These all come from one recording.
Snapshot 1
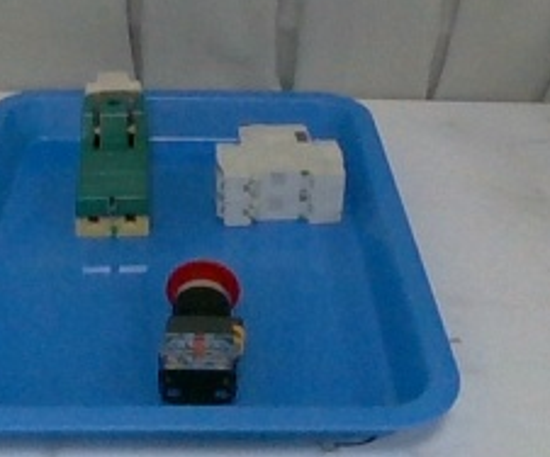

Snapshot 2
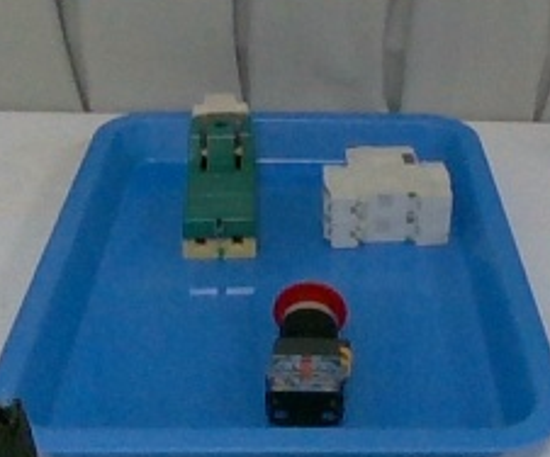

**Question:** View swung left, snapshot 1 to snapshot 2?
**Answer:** yes

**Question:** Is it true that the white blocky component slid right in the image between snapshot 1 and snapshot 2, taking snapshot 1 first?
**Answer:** yes

